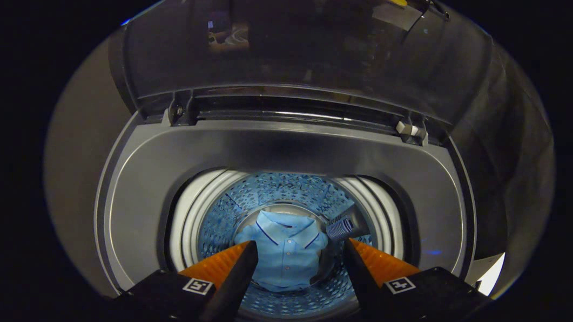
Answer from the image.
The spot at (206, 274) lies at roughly 0.079 m from the camera.
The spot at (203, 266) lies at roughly 0.088 m from the camera.
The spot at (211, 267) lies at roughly 0.087 m from the camera.
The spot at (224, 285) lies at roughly 0.070 m from the camera.
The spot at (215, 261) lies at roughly 0.096 m from the camera.
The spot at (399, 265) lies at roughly 0.077 m from the camera.
